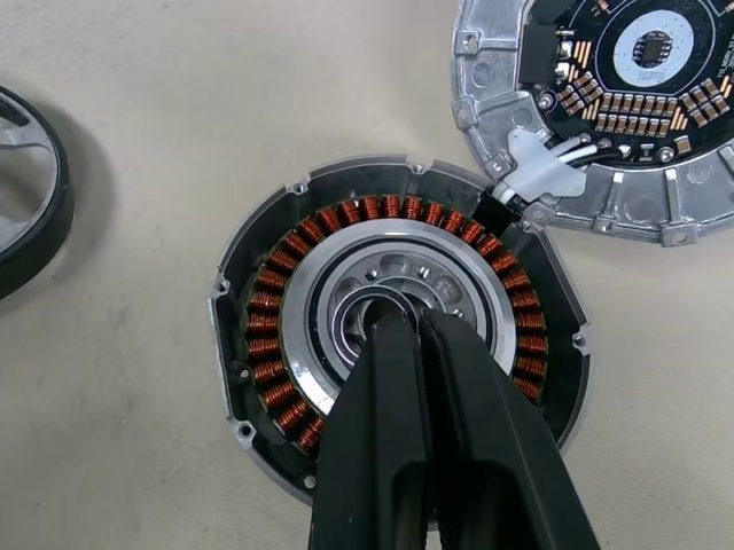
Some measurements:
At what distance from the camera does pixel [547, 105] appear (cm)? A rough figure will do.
11
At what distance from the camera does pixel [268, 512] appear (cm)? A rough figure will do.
11
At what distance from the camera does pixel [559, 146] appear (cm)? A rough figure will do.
12
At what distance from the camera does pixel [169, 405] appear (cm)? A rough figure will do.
12
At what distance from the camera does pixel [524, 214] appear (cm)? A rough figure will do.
12
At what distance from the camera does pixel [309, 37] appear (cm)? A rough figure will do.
18
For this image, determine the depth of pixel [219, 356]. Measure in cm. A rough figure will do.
10
